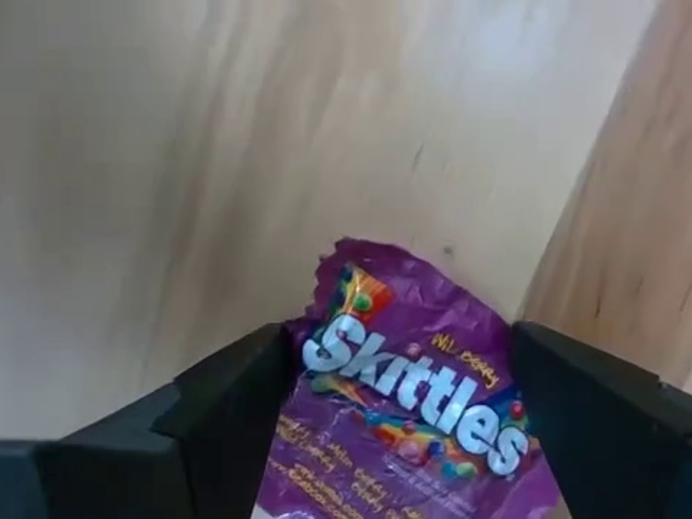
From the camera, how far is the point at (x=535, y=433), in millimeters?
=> 95 mm
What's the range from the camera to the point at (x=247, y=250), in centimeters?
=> 10 cm
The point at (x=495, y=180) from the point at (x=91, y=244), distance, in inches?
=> 3 in
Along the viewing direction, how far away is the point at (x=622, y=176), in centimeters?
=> 9 cm
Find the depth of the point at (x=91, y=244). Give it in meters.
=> 0.10 m
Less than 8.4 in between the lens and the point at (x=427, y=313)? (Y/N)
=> Y
